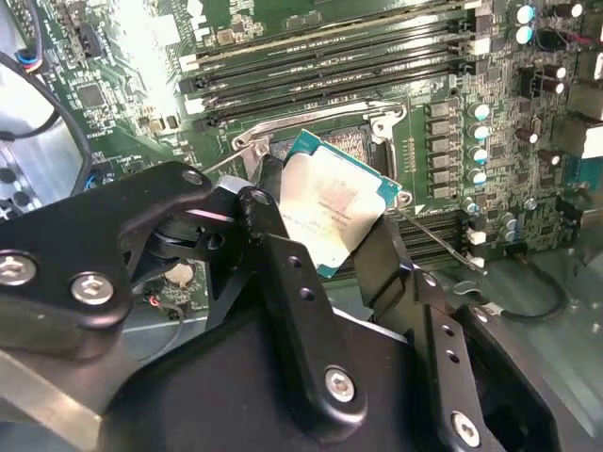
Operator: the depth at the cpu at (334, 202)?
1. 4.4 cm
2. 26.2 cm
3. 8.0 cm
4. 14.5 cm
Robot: 4.
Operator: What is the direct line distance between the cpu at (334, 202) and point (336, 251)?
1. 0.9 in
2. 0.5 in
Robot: 1.
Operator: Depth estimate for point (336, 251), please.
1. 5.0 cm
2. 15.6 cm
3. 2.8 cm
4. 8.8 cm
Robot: 2.
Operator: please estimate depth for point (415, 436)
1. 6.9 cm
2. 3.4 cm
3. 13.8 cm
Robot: 1.
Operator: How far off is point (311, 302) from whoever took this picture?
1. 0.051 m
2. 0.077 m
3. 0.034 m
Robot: 2.
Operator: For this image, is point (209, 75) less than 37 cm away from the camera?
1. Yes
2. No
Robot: 1.
